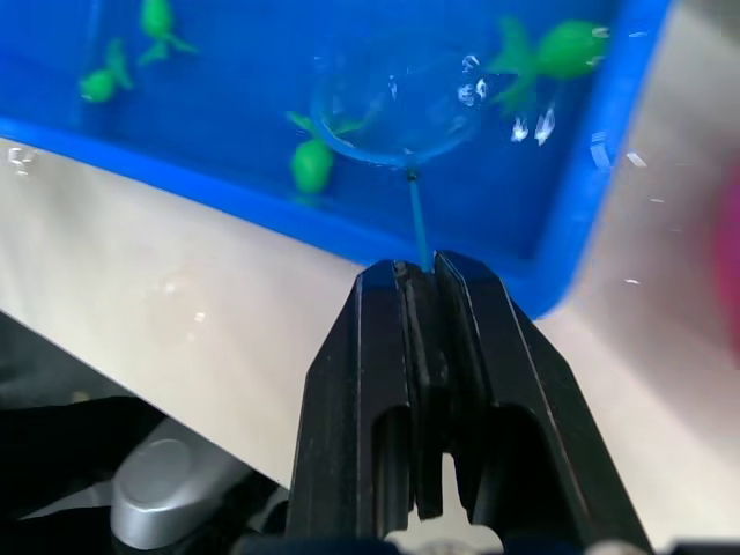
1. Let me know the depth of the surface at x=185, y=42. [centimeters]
23.2cm
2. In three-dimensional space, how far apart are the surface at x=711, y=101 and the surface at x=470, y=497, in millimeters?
164mm
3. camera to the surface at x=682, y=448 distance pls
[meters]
0.168m
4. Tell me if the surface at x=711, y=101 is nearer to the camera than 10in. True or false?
true
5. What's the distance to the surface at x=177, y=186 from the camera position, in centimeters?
16.7cm
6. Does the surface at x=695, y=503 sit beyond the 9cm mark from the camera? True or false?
true
